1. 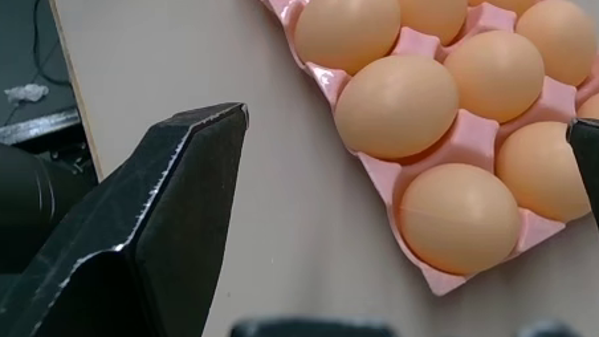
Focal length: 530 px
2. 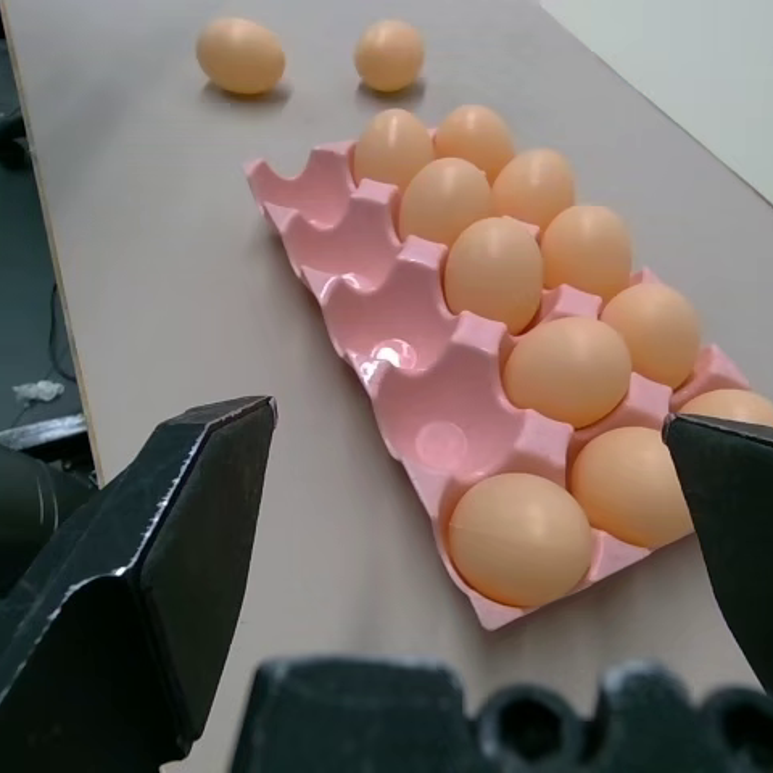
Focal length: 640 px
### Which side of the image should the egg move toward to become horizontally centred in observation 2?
Left

